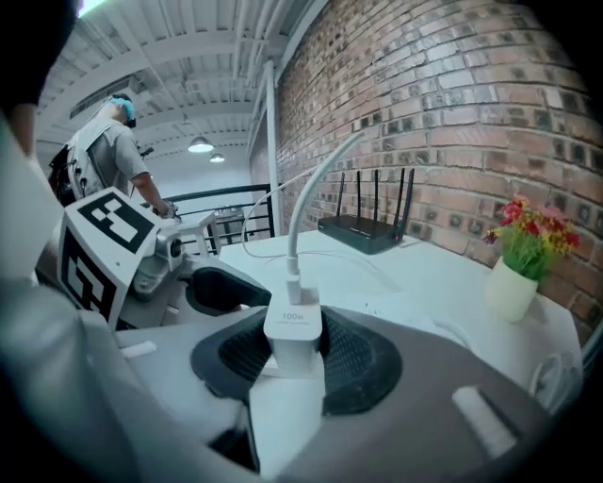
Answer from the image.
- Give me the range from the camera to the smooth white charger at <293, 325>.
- 0.076m
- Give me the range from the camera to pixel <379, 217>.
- 0.545m
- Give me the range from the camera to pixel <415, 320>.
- 0.148m
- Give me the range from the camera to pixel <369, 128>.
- 0.470m
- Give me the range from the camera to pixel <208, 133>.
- 3.261m
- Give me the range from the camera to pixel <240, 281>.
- 0.150m
